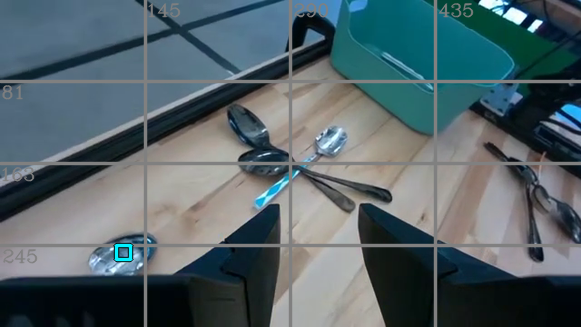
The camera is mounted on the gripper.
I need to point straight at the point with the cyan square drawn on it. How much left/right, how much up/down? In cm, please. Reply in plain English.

Shift 16.5 centimetres left and 10.8 centimetres down.

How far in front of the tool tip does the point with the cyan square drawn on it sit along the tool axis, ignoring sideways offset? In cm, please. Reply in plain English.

12.4 centimetres.

